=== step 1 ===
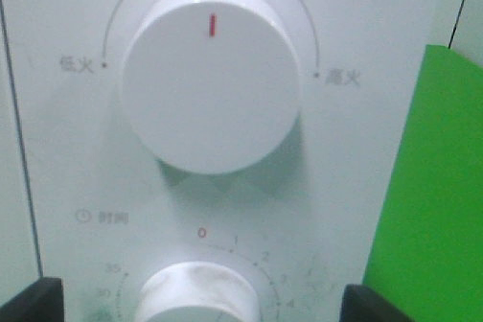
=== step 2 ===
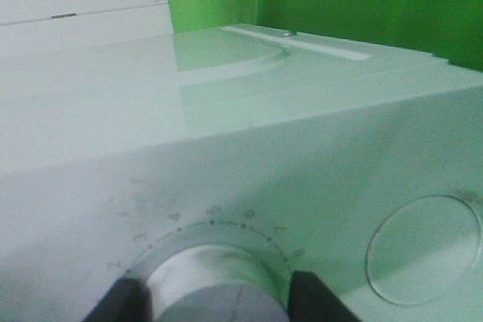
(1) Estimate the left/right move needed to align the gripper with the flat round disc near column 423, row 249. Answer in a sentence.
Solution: Measured sideways from the fingers, the position of the flat round disc near column 423, row 249 is 60 mm to the right.
